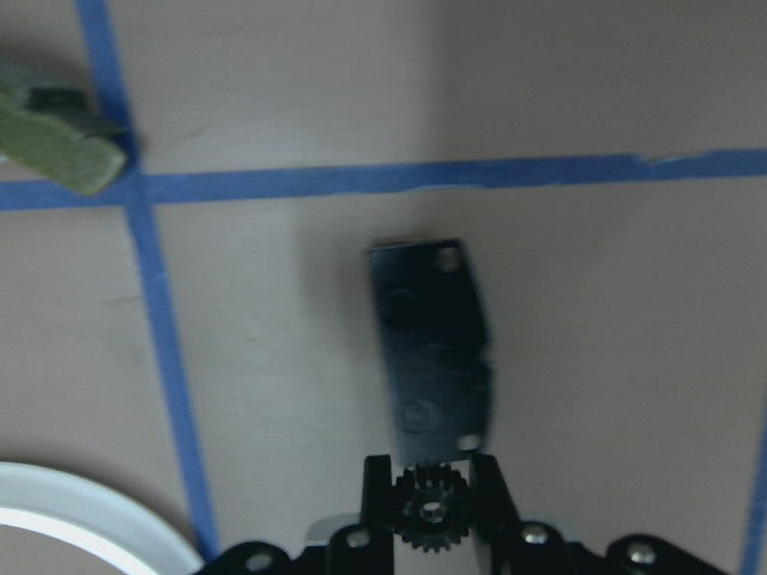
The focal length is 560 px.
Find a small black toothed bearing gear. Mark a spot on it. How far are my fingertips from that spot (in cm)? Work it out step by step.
Where the fingertips would meet: at (429, 489), depth ≈ 16.0 cm
Small black toothed bearing gear: at (435, 515), depth ≈ 14.0 cm
Forward = object depth - fingertip depth = 14.0 - 16.0 = -2.0 cm
Right of the fingertips ≈ 0.0 cm
Down from the fingertips ≈ -0.1 cm
Total distance = √(forward² + right² + down²) = √((-2.0)² + 0.0² + (-0.1)²) = 2.0 cm
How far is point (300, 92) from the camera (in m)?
0.17
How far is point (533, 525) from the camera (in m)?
0.12
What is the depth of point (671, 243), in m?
0.19
